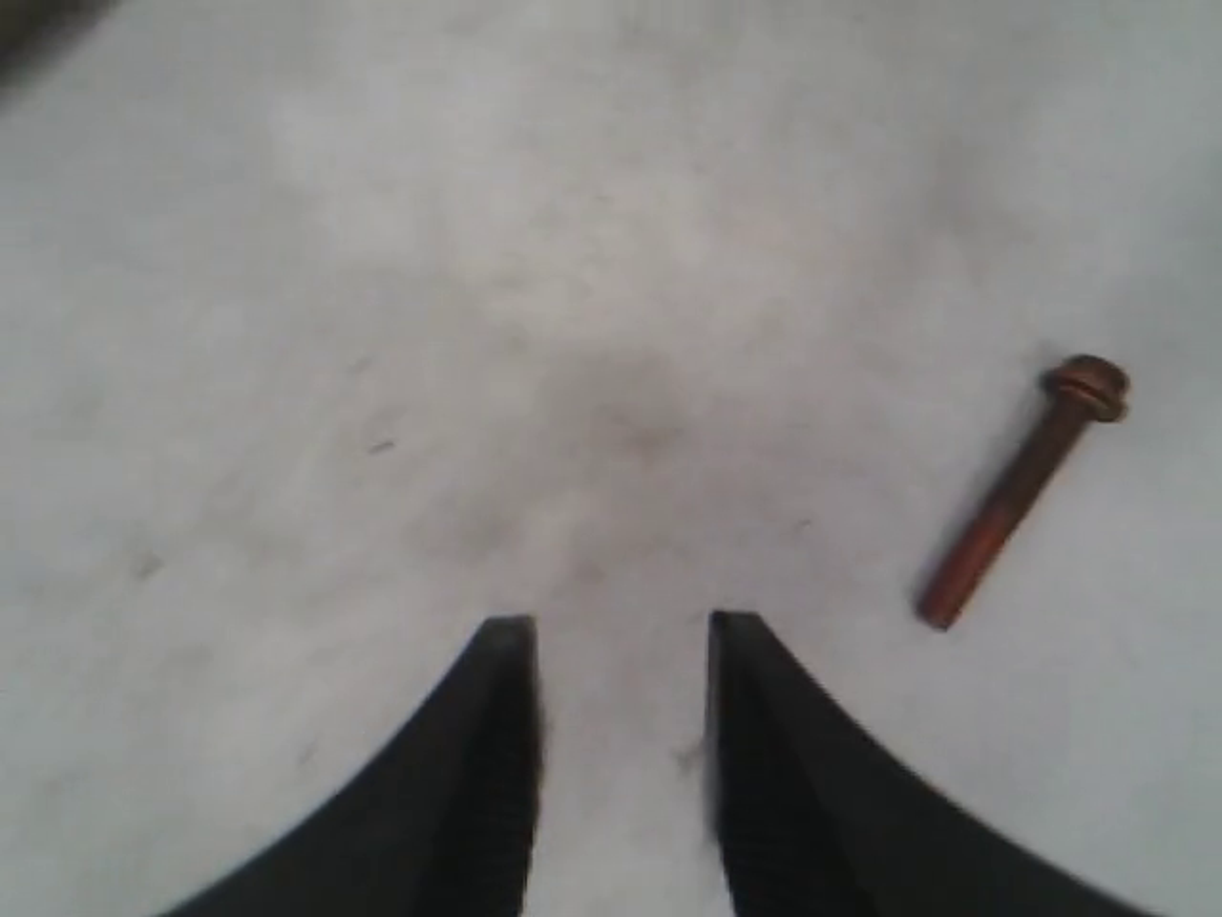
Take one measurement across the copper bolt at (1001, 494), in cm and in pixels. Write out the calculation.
True span ≈ 7.9 cm
Edges: (917, 597), (1109, 364)
Span in the image = √((1109 - 917)² + (597 - 364)²) = 302 px
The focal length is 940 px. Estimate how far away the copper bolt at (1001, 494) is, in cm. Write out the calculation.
Distance from the camera = focal length · true span / span in the image = 940 · 7.9 / 302 = 24.6 cm
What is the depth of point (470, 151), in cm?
22.5
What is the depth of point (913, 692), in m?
0.229
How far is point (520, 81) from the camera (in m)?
0.231
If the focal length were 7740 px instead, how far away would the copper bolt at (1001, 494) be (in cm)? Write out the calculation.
Distance from the camera = focal length · true span / span in the image = 7740 · 7.9 / 302 = 202.5 cm
